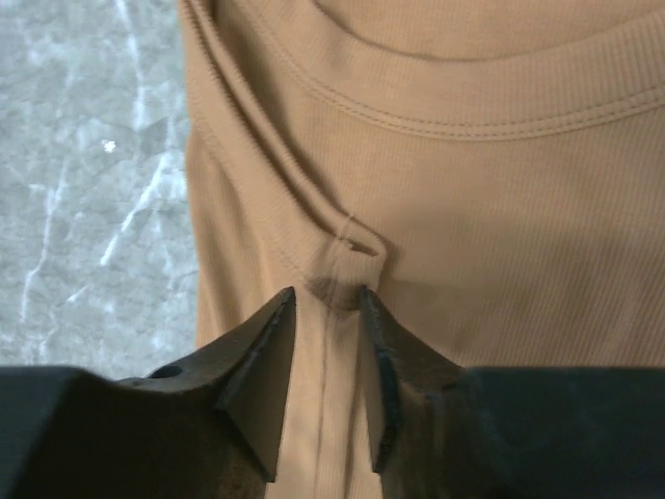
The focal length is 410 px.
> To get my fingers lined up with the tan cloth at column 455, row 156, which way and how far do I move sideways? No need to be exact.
Something like 0.04 meters right.
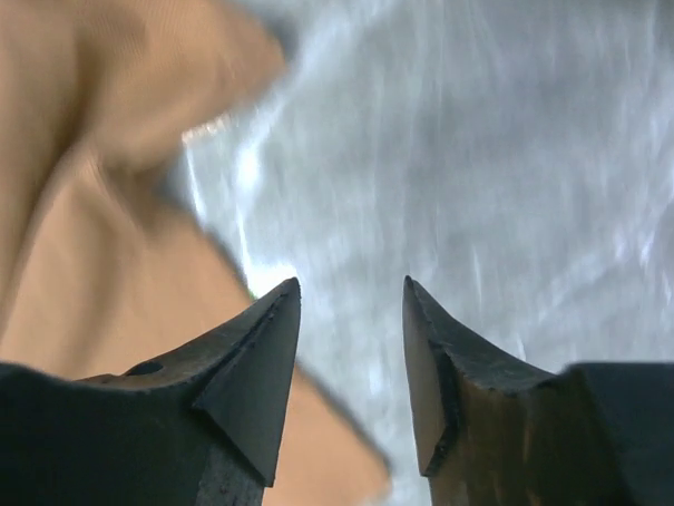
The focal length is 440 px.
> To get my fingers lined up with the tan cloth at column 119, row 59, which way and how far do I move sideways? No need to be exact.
Something like 0.10 meters left.
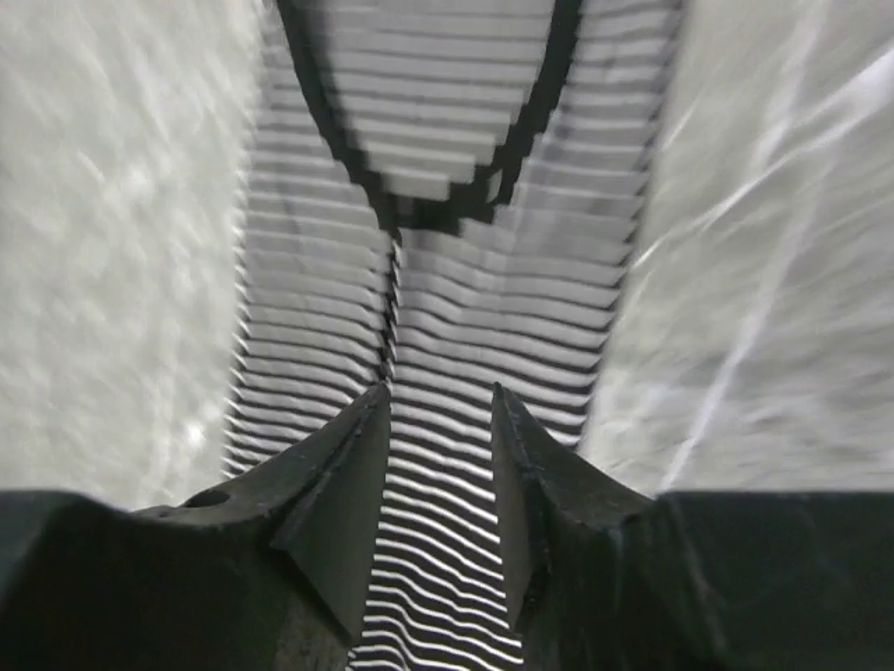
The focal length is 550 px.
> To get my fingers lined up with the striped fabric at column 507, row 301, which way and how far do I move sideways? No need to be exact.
Something like 0.03 meters right.
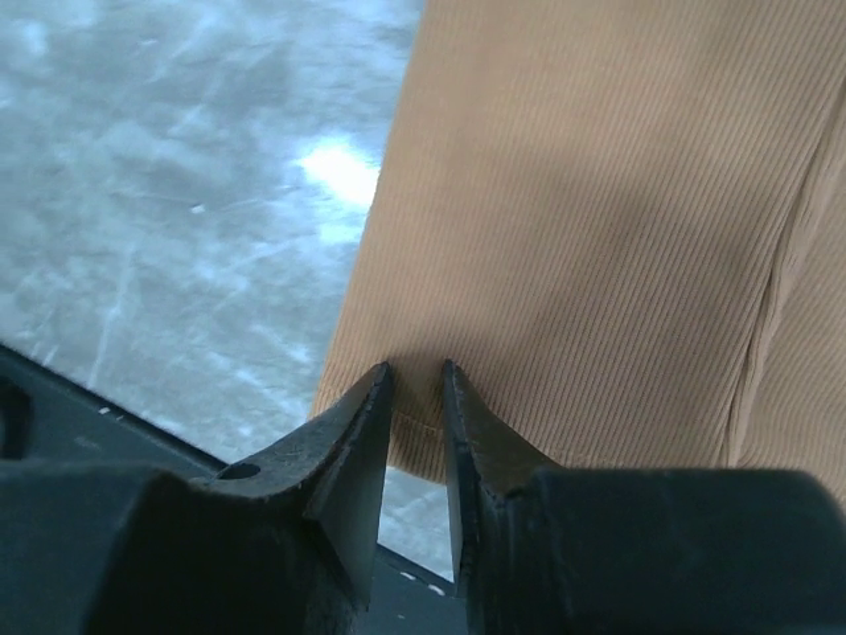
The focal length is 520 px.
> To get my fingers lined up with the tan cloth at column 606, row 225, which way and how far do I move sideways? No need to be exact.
Something like 0.05 meters right.
